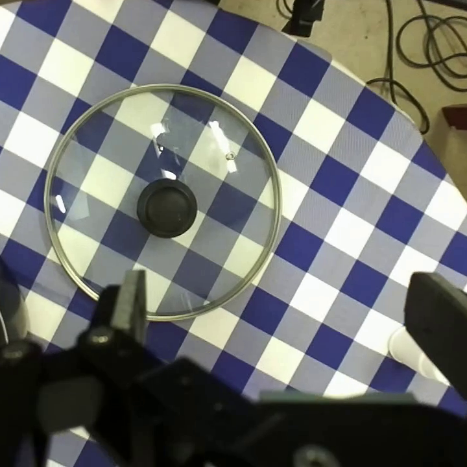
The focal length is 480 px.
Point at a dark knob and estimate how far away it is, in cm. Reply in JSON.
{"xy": [168, 206], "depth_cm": 46.1}
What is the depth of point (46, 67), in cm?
49.2
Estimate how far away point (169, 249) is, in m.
0.52
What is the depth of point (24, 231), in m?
0.51
